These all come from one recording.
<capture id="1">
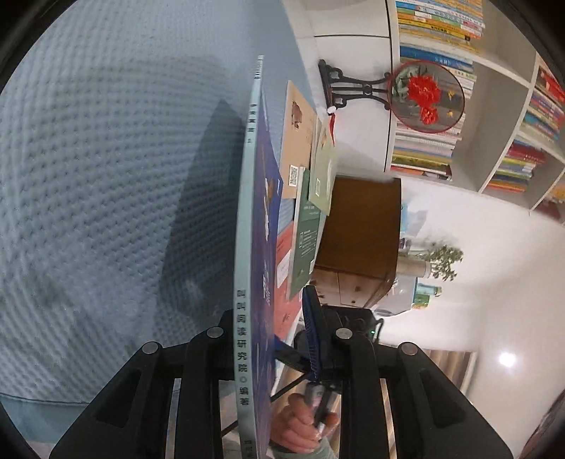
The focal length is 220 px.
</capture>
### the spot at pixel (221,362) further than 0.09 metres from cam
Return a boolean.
False

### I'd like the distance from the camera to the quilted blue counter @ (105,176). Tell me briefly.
Maybe 0.075 metres.

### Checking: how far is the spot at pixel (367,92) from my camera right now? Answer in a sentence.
I'd estimate 0.416 metres.

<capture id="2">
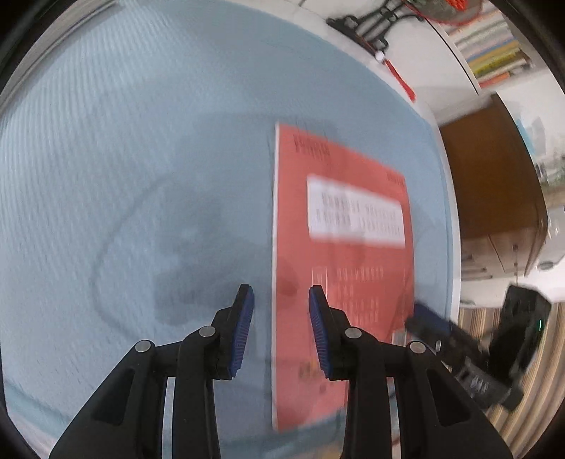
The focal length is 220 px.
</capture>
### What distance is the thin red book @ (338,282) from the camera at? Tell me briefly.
Roughly 0.152 metres from the viewpoint.

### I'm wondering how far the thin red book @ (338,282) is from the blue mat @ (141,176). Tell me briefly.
Somewhere around 0.146 metres.

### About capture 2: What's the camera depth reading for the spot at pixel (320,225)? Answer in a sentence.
That's 0.151 metres.

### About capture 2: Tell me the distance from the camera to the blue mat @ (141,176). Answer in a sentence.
The depth is 0.100 metres.

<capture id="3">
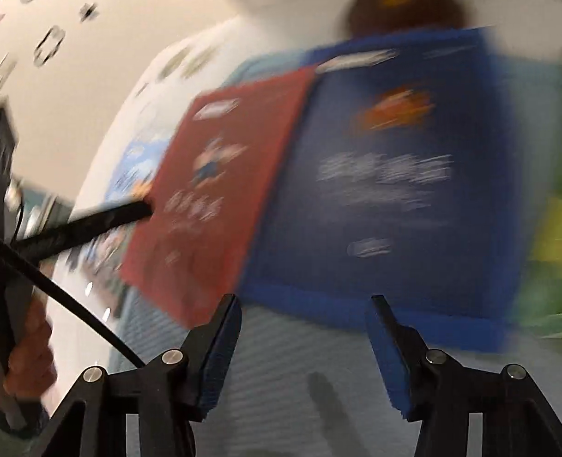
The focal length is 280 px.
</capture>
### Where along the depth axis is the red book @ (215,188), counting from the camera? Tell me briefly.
Depth: 0.241 metres.

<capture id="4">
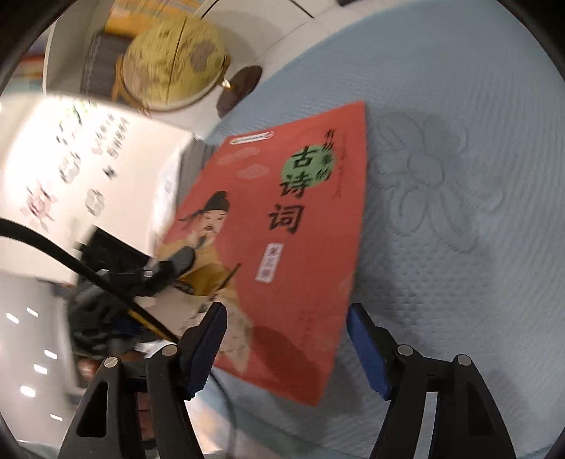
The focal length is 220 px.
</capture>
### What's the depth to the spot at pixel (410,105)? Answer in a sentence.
I'd say 0.119 metres.

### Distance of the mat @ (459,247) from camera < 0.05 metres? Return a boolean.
False

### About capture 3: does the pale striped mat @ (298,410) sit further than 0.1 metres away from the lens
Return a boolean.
True

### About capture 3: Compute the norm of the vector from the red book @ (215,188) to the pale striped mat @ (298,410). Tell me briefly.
Around 0.183 metres.

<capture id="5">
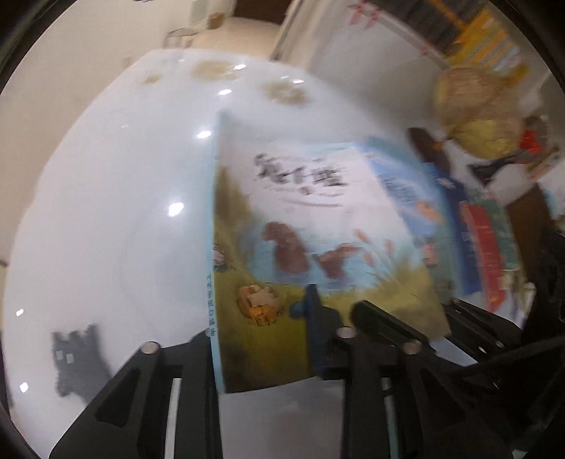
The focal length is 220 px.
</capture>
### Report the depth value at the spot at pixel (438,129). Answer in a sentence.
It's about 0.392 metres away.

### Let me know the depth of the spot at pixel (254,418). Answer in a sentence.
I'd say 0.121 metres.

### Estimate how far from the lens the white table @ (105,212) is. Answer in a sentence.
That's 0.146 metres.

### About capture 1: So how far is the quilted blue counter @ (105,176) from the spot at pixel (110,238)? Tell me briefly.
About 0.031 metres, straight-line.

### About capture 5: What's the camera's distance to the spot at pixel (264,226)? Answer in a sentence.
Its depth is about 0.169 metres.

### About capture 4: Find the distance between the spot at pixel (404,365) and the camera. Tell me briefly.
About 0.062 metres from the camera.

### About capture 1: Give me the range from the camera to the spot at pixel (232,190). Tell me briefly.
Around 0.179 metres.

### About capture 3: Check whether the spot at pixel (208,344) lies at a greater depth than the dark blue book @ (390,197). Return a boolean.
False

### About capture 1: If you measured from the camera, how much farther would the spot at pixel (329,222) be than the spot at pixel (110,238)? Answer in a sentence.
My estimate is 0.650 metres.

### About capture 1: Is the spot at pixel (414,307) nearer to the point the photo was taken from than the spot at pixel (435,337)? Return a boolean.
True

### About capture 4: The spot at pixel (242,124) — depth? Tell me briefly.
Around 0.291 metres.

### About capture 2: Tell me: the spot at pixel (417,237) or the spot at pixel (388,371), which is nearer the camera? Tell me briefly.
The spot at pixel (388,371), I think.

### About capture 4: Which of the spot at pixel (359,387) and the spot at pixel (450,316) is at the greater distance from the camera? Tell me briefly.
Probably the spot at pixel (359,387).

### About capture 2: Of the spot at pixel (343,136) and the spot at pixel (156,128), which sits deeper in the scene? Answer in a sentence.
I'd go with the spot at pixel (343,136).

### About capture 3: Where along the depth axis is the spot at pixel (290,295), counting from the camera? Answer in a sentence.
The depth is 0.174 metres.

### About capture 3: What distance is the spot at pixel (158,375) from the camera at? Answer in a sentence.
That's 0.067 metres.

